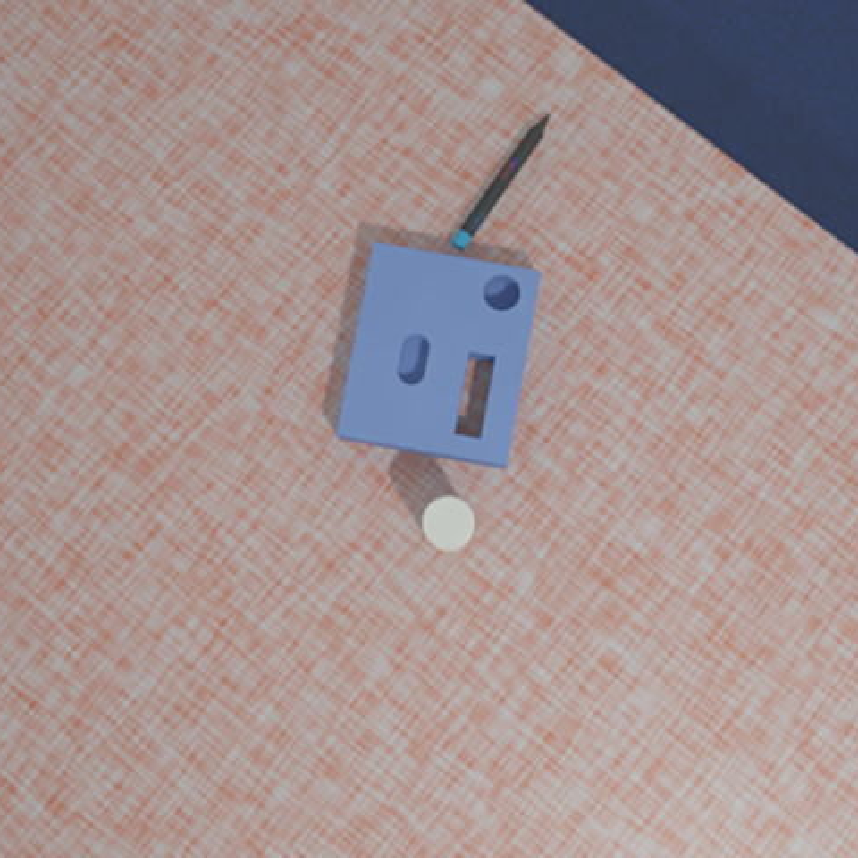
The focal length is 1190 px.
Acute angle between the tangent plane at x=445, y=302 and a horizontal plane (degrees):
0
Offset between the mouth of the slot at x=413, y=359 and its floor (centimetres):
1.2
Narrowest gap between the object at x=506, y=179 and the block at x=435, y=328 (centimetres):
0.9
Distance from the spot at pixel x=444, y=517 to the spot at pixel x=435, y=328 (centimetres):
11.0
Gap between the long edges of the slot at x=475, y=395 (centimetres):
1.5
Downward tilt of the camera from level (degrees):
82
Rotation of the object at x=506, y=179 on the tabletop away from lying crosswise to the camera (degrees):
56
